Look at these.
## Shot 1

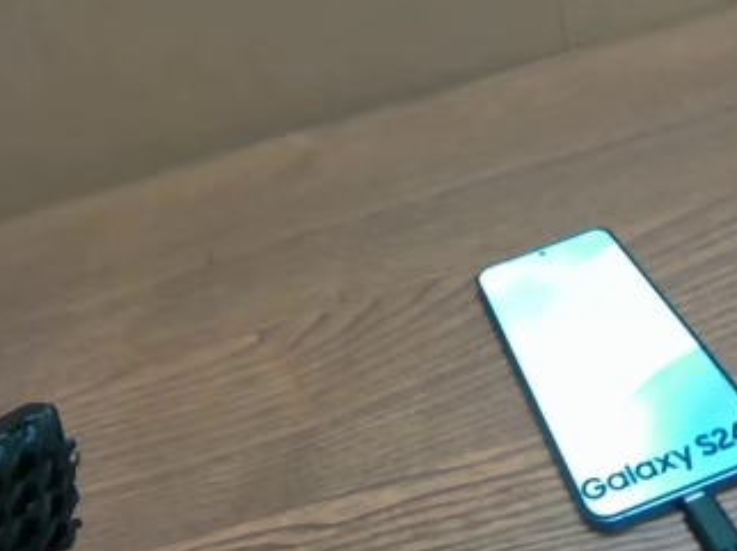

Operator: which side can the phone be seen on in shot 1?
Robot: right
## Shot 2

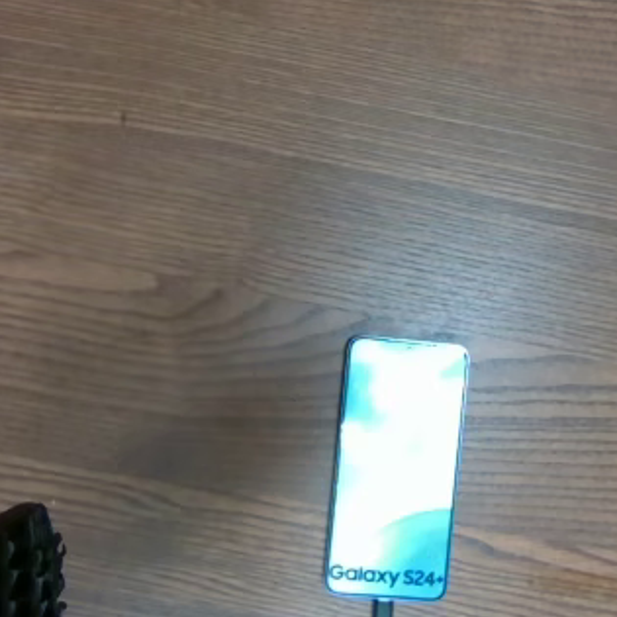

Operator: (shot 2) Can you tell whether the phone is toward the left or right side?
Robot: right
